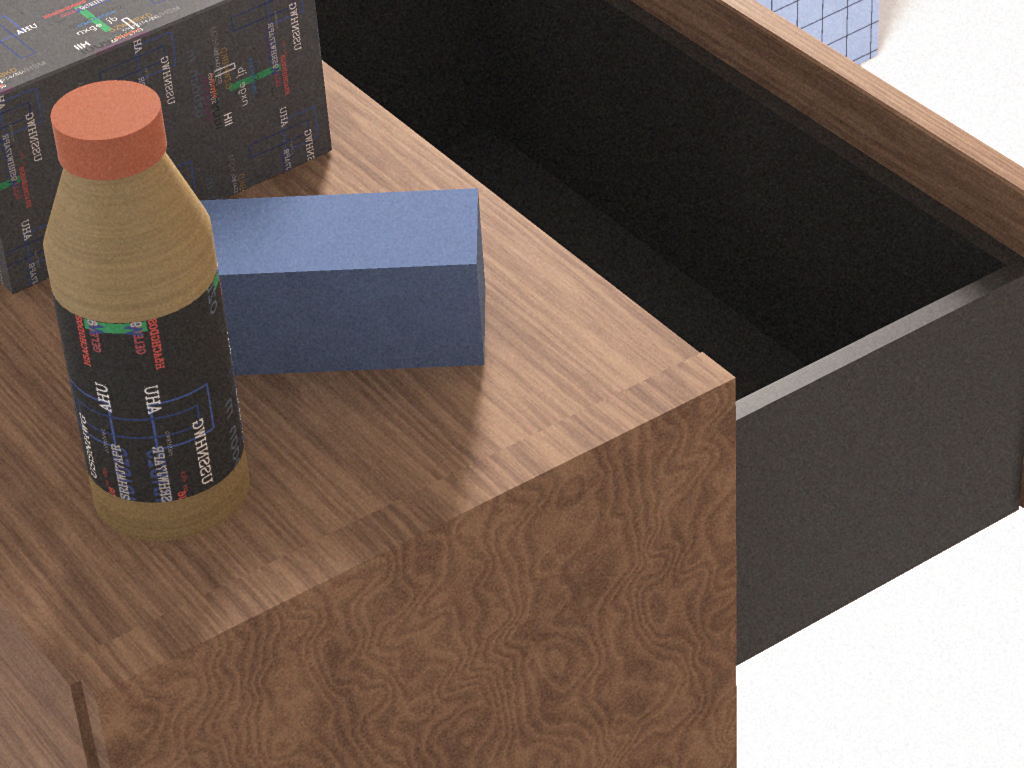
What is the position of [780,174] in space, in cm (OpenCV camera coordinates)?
(10.5, -8.2, 106.4)

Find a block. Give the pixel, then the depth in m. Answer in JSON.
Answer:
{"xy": [351, 280], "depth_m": 0.841}

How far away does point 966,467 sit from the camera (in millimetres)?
998

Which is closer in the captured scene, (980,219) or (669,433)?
(669,433)

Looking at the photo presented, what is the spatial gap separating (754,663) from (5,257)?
6.400 ft

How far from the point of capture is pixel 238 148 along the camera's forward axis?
3.066ft

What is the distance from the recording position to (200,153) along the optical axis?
92.5cm

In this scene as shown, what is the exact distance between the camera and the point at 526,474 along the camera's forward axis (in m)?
0.817

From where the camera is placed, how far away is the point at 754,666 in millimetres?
2769

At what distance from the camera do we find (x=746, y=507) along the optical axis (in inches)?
36.67

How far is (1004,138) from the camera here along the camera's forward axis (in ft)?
11.478

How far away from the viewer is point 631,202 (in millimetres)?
1172

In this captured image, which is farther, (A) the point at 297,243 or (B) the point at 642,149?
(B) the point at 642,149

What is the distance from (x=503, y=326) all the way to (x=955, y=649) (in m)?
1.972

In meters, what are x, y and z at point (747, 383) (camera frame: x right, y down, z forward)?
(0.095, 0.000, 1.097)

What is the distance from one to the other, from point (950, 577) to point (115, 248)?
220.4 cm

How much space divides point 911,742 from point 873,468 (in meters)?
1.761

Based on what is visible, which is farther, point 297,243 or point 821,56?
point 821,56
